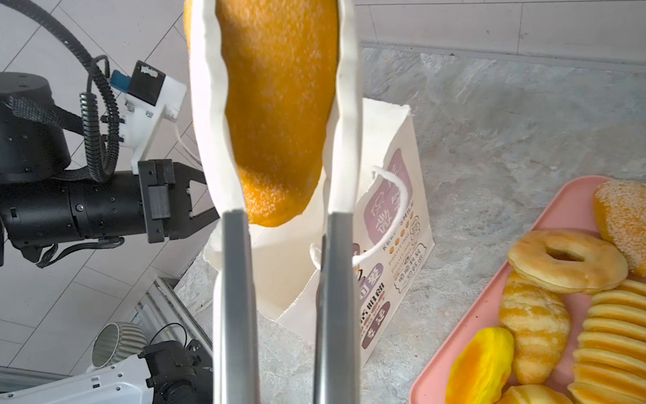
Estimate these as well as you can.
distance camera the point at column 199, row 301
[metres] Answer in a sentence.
Measured from the camera, the point at column 199, row 301 is 0.644 m away.
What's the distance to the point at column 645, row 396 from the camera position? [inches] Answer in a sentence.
The distance from the camera to the point at column 645, row 396 is 12.3 in.
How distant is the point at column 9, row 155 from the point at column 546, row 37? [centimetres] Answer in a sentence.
distance from the point at column 546, row 37 to the point at column 9, row 155 is roughly 73.8 cm
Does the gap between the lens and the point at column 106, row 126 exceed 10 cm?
yep
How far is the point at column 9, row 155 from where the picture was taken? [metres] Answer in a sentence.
Seen from the camera, the point at column 9, row 155 lies at a depth of 0.216 m.
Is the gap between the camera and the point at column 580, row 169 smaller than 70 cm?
yep
